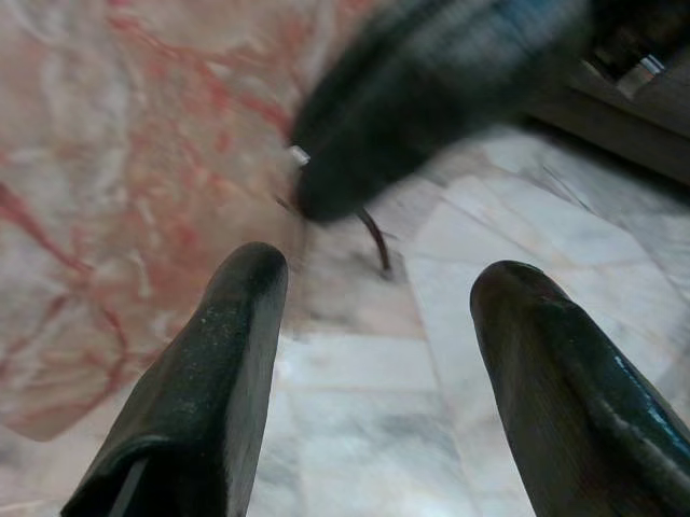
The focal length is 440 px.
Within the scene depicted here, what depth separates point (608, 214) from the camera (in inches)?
45.00

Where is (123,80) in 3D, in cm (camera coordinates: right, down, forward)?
(-20.4, -16.2, 38.9)

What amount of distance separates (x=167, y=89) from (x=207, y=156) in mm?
90

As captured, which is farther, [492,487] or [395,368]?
[395,368]

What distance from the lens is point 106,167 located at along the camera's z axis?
0.419 metres

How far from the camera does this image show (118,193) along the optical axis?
442 mm

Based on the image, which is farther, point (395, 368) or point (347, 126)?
point (395, 368)

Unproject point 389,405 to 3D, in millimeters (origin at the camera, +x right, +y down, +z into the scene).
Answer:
(74, 273, 818)

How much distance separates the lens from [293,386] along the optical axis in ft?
2.737

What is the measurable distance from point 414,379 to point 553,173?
768mm

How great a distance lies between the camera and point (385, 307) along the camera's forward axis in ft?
3.084

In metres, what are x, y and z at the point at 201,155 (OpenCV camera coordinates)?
(-0.169, -0.118, 0.493)

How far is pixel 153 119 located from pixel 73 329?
0.824 ft

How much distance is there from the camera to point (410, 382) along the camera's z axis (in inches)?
33.30

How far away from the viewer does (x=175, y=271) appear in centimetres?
55.4

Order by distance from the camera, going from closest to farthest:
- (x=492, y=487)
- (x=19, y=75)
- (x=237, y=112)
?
(x=19, y=75) → (x=237, y=112) → (x=492, y=487)

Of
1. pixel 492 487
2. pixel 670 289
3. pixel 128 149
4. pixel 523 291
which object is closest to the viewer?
pixel 523 291

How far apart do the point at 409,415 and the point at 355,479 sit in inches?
5.89

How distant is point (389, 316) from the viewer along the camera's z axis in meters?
0.928

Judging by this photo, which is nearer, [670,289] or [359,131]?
[359,131]

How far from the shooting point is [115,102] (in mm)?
395

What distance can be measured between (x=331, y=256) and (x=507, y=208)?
490mm

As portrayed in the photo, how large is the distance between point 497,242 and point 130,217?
2.768 feet
